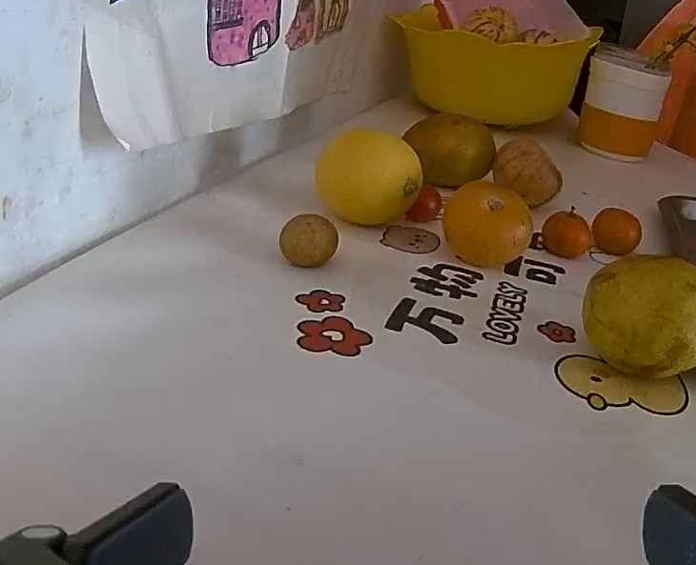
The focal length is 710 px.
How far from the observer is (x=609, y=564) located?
189mm

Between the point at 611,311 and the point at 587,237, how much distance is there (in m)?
0.141

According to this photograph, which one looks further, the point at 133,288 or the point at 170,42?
the point at 170,42

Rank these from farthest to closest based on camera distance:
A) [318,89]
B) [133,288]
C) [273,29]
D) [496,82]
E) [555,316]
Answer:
[496,82] → [318,89] → [273,29] → [555,316] → [133,288]

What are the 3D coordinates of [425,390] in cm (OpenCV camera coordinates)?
(2.9, 4.1, 26.5)

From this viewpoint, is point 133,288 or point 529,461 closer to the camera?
point 529,461

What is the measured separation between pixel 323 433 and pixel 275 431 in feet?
0.054

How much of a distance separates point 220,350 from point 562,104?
53.2 centimetres

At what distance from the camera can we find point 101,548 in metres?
0.099

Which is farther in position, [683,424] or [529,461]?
[683,424]

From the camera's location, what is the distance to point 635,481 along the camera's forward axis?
0.226 meters

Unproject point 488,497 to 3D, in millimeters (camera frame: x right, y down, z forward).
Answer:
(44, 68, 214)

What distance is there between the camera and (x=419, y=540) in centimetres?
19.4

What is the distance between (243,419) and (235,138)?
276 mm

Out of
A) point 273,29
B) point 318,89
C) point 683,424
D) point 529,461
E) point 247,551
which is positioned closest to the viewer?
point 247,551

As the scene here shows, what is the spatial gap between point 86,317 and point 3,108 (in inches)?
3.72

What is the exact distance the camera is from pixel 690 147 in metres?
0.961

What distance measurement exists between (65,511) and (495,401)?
0.160 m

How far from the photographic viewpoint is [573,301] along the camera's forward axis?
0.355 metres

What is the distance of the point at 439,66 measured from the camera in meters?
0.654

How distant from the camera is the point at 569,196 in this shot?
52.5 cm

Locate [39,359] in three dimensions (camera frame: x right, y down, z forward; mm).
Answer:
(-116, 28, 247)

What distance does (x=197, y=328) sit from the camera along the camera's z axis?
28.4cm
